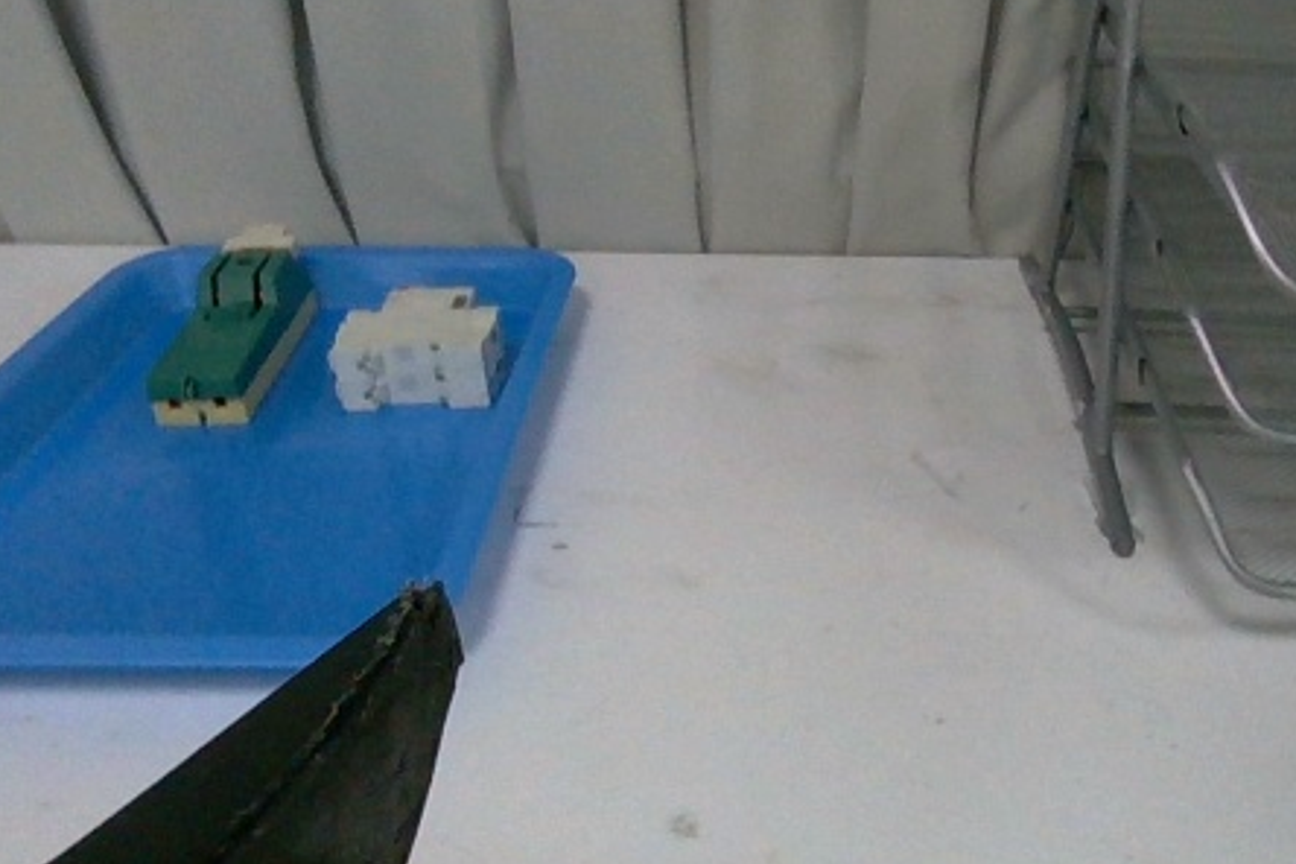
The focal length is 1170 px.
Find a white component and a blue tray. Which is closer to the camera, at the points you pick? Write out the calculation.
White component: at (427, 351), depth ~ 56.7 cm
Blue tray: at (56, 529), depth ~ 51.5 cm
Compare the depths: 51.5 < 56.7
Closer to the camera: blue tray
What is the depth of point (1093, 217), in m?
0.660
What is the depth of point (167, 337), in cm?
65.1
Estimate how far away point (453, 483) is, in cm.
54.3
